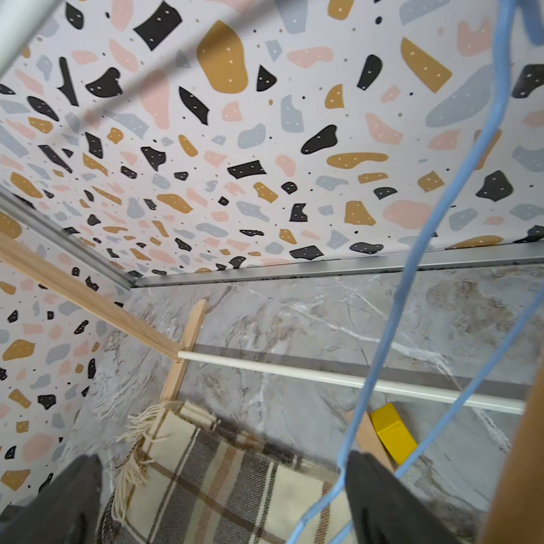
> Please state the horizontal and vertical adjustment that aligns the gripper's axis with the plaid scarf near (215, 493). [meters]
The alignment correction needed for the plaid scarf near (215, 493) in the gripper's frame is 0.017 m to the left and 0.335 m down.
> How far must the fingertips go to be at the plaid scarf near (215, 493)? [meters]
The distance separating the plaid scarf near (215, 493) from the fingertips is 0.394 m.
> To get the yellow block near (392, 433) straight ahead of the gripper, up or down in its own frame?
In gripper coordinates, pointing straight at the yellow block near (392, 433) requires the gripper to move down.
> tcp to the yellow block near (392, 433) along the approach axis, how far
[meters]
Measured along the approach axis, the fingertips are short of the yellow block near (392, 433) by 0.190 m.
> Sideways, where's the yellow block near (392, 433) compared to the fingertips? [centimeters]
The sideways correction needed to align the end effector with the yellow block near (392, 433) is 18.0 cm to the right.
